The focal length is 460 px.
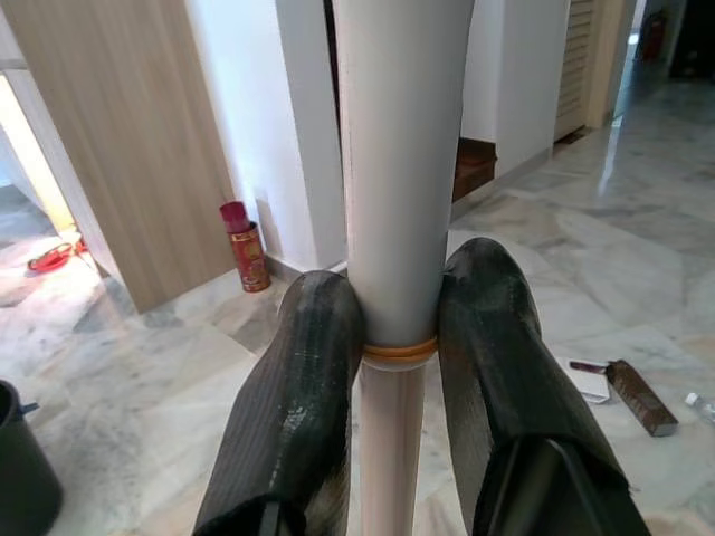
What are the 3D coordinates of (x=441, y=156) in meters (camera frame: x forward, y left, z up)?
(0.083, -0.015, 0.020)

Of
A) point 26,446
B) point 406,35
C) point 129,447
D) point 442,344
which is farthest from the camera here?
point 129,447

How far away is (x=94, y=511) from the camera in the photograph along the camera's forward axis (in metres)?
0.949

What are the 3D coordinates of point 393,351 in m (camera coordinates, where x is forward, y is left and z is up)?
(0.091, -0.007, -0.017)

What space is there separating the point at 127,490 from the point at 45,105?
987 millimetres

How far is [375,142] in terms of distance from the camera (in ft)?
0.251

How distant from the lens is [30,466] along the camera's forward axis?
2.880ft

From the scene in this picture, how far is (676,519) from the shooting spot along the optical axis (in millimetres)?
838

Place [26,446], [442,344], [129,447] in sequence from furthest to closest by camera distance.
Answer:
[129,447]
[26,446]
[442,344]

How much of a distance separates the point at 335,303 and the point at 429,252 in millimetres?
24

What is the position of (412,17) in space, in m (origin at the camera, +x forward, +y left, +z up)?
(0.065, -0.008, 0.036)

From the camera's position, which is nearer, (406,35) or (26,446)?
(406,35)

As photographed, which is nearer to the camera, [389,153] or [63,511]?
[389,153]

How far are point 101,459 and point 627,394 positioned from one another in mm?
1223

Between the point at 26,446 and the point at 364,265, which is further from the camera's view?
the point at 26,446

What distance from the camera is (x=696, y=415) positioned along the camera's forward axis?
3.267 feet

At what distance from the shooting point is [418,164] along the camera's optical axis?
8.1 centimetres

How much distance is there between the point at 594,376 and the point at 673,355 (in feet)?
0.820

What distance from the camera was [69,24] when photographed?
1.162m

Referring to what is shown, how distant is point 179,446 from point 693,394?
3.915 ft

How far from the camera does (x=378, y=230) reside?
0.288ft

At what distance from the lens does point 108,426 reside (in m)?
1.134

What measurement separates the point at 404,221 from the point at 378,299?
1.6 centimetres
